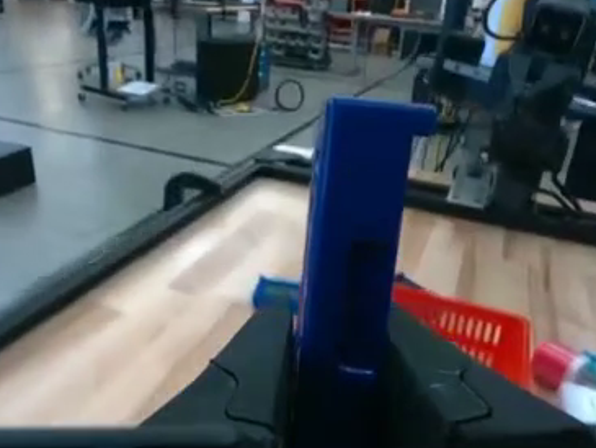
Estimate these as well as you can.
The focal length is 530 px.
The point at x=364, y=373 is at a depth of 8.3 cm.
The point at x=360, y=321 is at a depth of 8.2 cm.
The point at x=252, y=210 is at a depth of 70.4 cm.
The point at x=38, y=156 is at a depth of 333.5 cm.
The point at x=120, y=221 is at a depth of 257.8 cm.
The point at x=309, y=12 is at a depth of 528.3 cm.
